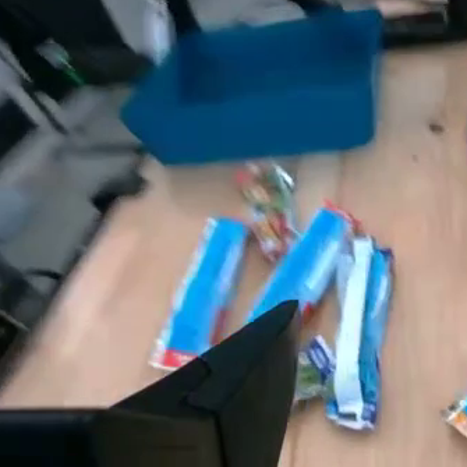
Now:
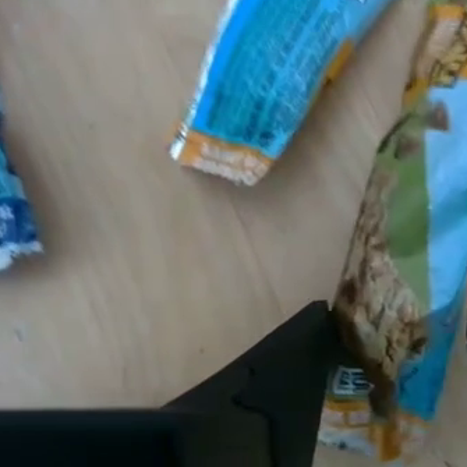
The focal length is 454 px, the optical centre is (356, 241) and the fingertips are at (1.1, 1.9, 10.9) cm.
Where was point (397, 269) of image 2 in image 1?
out of view
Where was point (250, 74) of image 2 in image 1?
out of view
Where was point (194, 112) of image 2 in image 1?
[466, 403]
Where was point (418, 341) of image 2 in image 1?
out of view
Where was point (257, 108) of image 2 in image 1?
out of view
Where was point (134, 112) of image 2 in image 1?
[432, 385]
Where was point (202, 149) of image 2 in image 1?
[463, 422]
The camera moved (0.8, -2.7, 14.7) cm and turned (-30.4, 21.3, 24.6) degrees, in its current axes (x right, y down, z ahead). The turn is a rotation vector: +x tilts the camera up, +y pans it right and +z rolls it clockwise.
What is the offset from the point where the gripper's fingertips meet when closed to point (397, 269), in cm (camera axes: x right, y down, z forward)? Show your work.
In image 1: out of view, so can't triangulate
Depth ≈ 9.1 cm
Right of the camera = (x − centre x) × depth / focal length = (397 − 356) × 9.1 / 454 = 0.8 cm
Down from the camera = (y − centre y) × depth / focal length = (269 − 241) × 9.1 / 454 = 0.6 cm
From the fingertips = (right, down, depth) − fingertips = (0.8, 0.6, 9.1) − (1.1, 1.9, 10.9) = (-0.3, -1.3, -1.8) cm
Is that point where the fingertips would close? no
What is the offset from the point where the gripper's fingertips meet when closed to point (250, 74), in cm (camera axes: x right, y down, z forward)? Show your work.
In image 1: out of view, so can't triangulate
Depth ≈ 11.0 cm
Right of the camera = (x − centre x) × depth / focal length = (250 − 356) × 11.0 / 454 = -2.6 cm
Down from the camera = (y − centre y) × depth / focal length = (74 − 241) × 11.0 / 454 = -4.0 cm
From the fingertips = (right, down, depth) − fingertips = (-2.6, -4.0, 11.0) − (1.1, 1.9, 10.9) = (-3.7, -5.9, 0.1) cm
Is that point where the fingertips would close? no
